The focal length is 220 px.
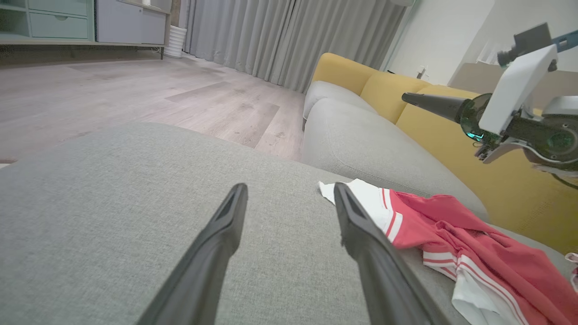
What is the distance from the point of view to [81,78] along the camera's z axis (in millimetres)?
1343

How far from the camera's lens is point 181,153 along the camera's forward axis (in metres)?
0.32

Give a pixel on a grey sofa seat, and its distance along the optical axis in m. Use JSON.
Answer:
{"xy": [361, 140], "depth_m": 0.770}

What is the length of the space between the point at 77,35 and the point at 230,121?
122.2cm

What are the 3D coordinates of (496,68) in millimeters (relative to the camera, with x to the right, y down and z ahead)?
(1234, -625, 1255)

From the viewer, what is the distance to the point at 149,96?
1423 mm

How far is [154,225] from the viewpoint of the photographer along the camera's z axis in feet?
0.67

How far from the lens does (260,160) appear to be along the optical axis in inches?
14.89

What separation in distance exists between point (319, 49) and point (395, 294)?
12.030 feet

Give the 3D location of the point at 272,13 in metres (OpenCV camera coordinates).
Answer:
(-0.241, -2.242, 3.032)

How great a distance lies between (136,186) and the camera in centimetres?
23.9

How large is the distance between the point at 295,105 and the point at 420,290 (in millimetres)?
2665

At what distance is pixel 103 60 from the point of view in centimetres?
176.8

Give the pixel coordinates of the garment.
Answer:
[451,225]

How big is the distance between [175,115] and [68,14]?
1.02m

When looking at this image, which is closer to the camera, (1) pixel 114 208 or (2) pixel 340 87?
(1) pixel 114 208

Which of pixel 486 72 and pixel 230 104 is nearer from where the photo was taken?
pixel 486 72

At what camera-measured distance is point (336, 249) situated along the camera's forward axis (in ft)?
0.81

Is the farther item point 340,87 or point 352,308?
point 340,87
